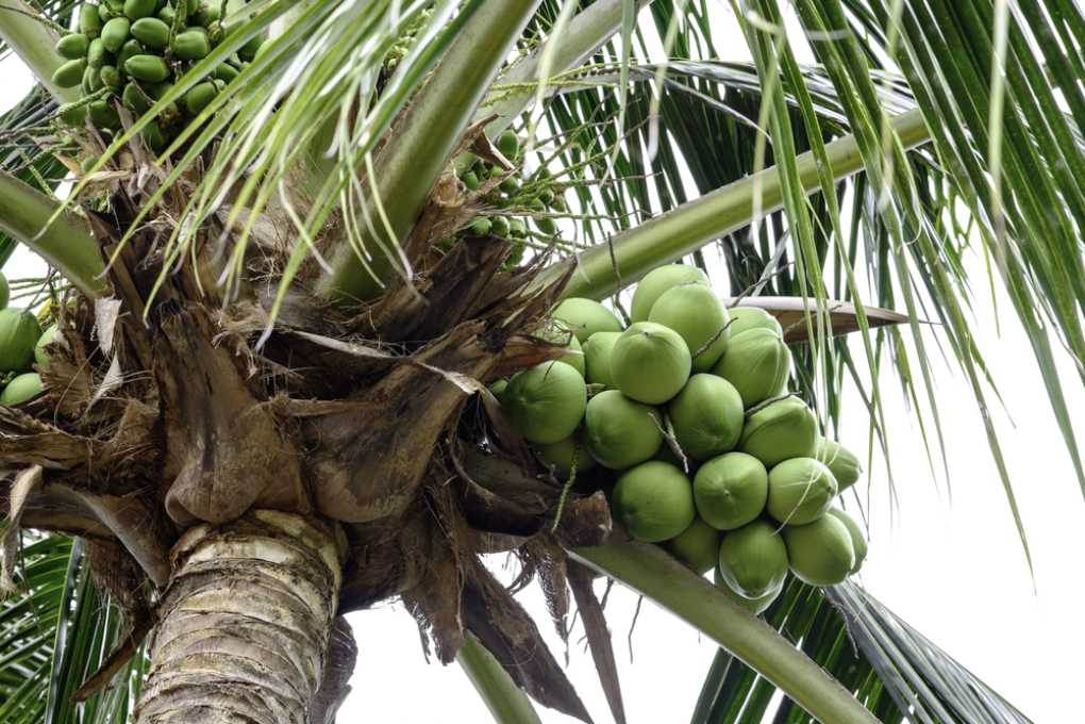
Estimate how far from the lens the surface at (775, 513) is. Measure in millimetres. about 3355 millimetres
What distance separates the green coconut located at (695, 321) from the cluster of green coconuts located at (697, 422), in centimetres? about 24.5 centimetres
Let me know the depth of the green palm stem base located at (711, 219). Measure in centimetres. about 356.9 centimetres
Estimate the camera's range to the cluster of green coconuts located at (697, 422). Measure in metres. about 3.332 metres
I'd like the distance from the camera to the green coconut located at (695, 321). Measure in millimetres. about 3403 millimetres
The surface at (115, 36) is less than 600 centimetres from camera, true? yes
